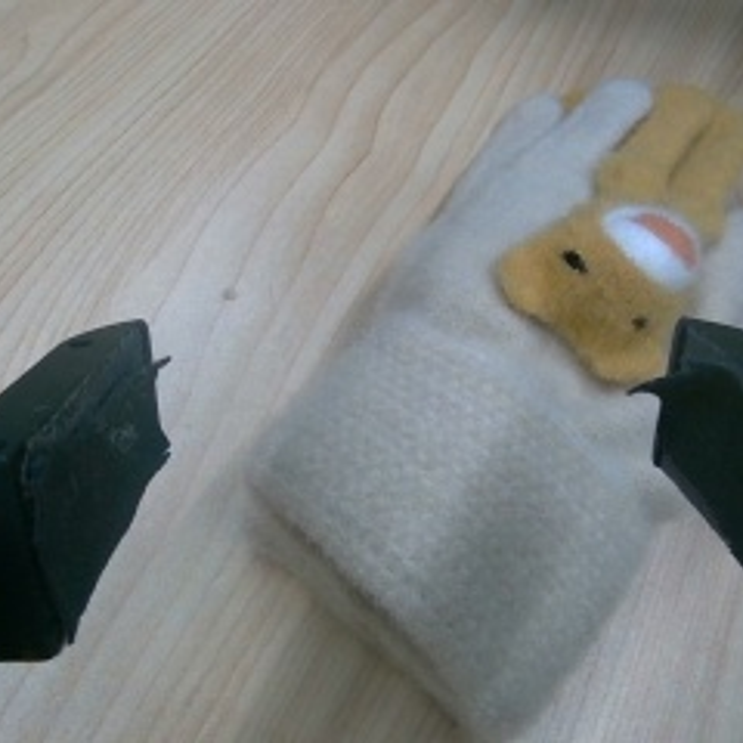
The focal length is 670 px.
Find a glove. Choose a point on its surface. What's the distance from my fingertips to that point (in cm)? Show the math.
Where the fingertips would meet: pixel (425, 383), depth ≈ 11.2 cm
Glove: pixel (462, 499), depth ≈ 12.2 cm
Forward = object depth - fingertip depth = 12.2 - 11.2 = 1.0 cm
Right of the fingertips ≈ 0.8 cm
Down from the fingertips ≈ 2.1 cm
Straight-line distance = √(forward² + right² + down²) = √(1.0² + 0.8² + 2.1²) = 2.5 cm
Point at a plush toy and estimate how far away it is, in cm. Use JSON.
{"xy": [595, 277], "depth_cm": 13.5}
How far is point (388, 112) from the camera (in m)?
0.231
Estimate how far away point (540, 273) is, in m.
0.140
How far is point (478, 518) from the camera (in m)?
0.122
